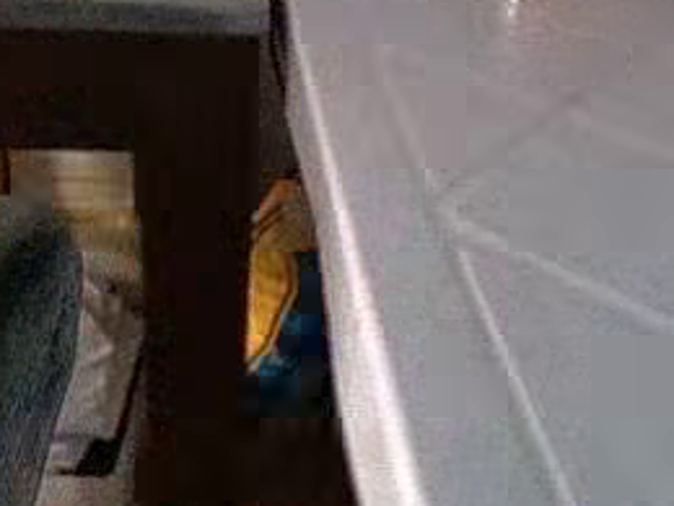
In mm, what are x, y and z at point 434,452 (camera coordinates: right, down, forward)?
(22, 44, 233)

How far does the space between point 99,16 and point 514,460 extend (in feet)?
1.121

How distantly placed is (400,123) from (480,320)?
13.1 centimetres

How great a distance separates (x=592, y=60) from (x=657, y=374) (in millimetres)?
237

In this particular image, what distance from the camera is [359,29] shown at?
479 mm

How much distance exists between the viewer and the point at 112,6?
493mm

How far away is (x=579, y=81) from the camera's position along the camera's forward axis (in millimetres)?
442

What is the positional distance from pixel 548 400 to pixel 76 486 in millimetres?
758

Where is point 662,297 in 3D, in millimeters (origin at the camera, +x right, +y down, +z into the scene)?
(93, 12, 296)

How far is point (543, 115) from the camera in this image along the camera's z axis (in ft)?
1.337

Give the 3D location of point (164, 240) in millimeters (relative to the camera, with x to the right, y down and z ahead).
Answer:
(-96, -8, 583)

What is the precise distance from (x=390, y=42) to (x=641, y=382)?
24.9 cm

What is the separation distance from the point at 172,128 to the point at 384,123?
18.2 centimetres

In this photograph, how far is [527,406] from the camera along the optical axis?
0.816 ft

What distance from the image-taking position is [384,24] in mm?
490

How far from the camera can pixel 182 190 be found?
56.5 centimetres

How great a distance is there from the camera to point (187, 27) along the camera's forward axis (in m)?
0.498

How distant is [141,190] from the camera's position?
0.566 m
